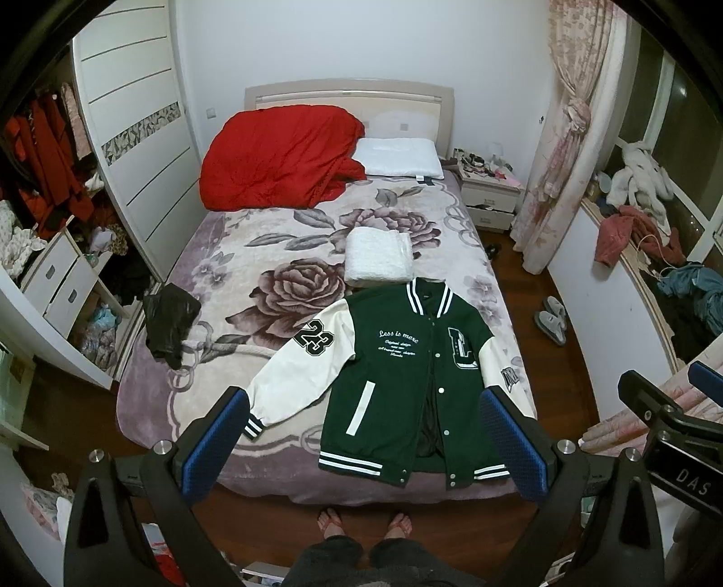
Measure how much further back the white pillow at pixel 398,157 is relative to the red duvet at pixel 280,158. Roughly is fine. Say it as you would aloud.
Answer:
Twenty-eight centimetres
What distance separates the green varsity jacket at pixel 402,375 from the camera? Roughly is fine. Say it as you would aloud.
Answer:
Seventy-seven centimetres
Which has the lower depth value, the surface at 323,105 or the black bag at pixel 170,323?
Answer:
The black bag at pixel 170,323
camera-to-surface at 278,225 minus camera-to-surface at 148,430? Roughly is fine. Say it as you would aloud.
Answer:
Fifty-nine centimetres
Work out how far the surface at 349,188 is from the camera's viewpoint. Roughly is fine. Say it as you would aloud.
Answer:
One hundred forty-four centimetres
Along the viewing direction, how far away is the folded white cloth at pixel 378,262? Roughly is fine. Say it as you would aloud.
Answer:
Ninety-five centimetres
